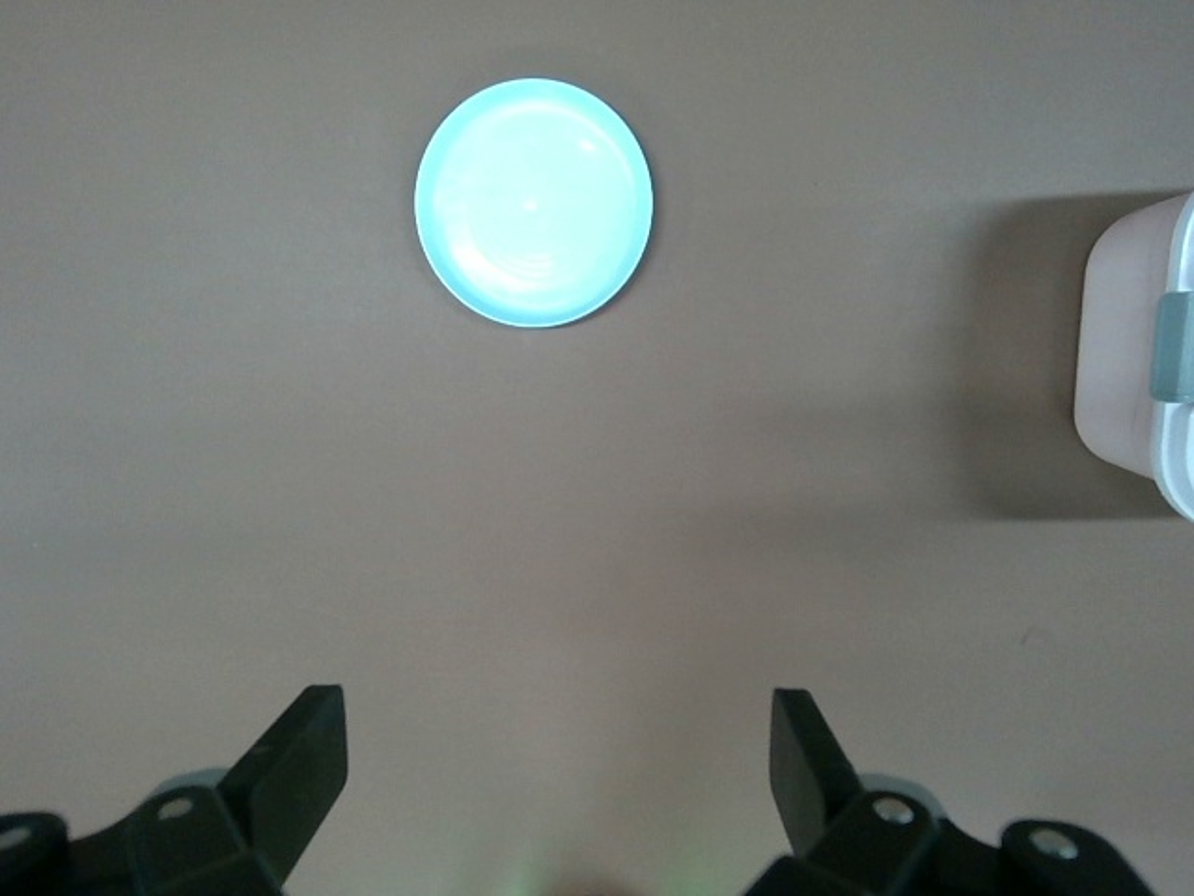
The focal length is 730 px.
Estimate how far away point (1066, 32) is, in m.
0.534
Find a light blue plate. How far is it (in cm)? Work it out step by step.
Location: (532, 187)
Edges: (533, 79), (533, 325)
Size in pixels = 325 - 79 = 246 px
Physical size ~ 18.5 cm
Depth = focal length * physical size / size in pixels = 730 * 18.5 / 246 = 54.9 cm
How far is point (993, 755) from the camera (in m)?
0.635
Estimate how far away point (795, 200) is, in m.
0.563
